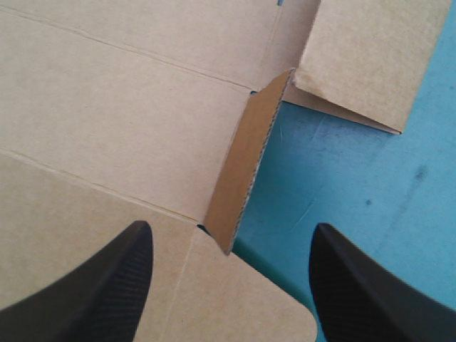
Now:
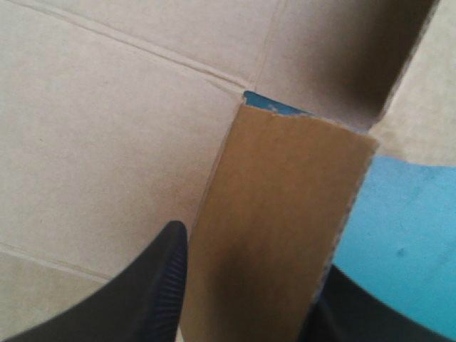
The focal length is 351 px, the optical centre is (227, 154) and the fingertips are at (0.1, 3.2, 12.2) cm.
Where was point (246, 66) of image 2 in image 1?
[251, 76]
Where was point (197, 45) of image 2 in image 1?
[222, 66]
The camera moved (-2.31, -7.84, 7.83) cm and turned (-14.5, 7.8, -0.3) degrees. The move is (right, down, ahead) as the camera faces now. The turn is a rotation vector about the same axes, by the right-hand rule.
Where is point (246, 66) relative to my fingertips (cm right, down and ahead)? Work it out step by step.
In image 1: (251, 76)
Lens distortion: small
Without the rotation = (251, 76) rotated by (14.5, -7.8, 0.3) degrees = (204, -25)
Parallax in y = -25 − 66 = -91 px
Pixels from centre = -25 − 154 = -179 px
Depth = (focal length × move down − pixels from centre × move ahead) / parallax = (351 × (-7.84) − (-179) × 7.83) / (-91) = (-2751.84 − (-1401.57)) / (-91) = -1350.27 / (-91) = 14.8 cm
Right of the camera = (x − centre x) × depth / focal length = (246 − 227) × 14.8 / 351 = 0.8 cm
Down from the camera = (y − centre y) × depth / focal length = (66 − 154) × 14.8 / 351 = -3.7 cm
Offset = (right, down, depth) − fingertips = (0.8, -3.7, 14.8) − (0.1, 3.2, 12.2) = (0.7, -6.9, 2.6) cm
Between the fingers? no
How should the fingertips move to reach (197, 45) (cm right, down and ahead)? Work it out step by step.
In image 1: (222, 66)
Lens distortion: small
Without the rotation = (222, 66) rotated by (14.5, -7.8, 0.3) degrees = (171, -39)
Parallax in y = -39 − 45 = -84 px
Pixels from centre = -39 − 154 = -193 px
Depth = (focal length × move down − pixels from centre × move ahead) / parallax = (351 × (-7.84) − (-193) × 7.83) / (-84) = (-2751.84 − (-1511.19)) / (-84) = -1240.65 / (-84) = 14.8 cm
Right of the camera = (x − centre x) × depth / focal length = (197 − 227) × 14.8 / 351 = -1.3 cm
Down from the camera = (y − centre y) × depth / focal length = (45 − 154) × 14.8 / 351 = -4.6 cm
Offset = (right, down, depth) − fingertips = (-1.3, -4.6, 14.8) − (0.1, 3.2, 12.2) = (-1.4, -7.8, 2.6) cm
Between the fingers? no
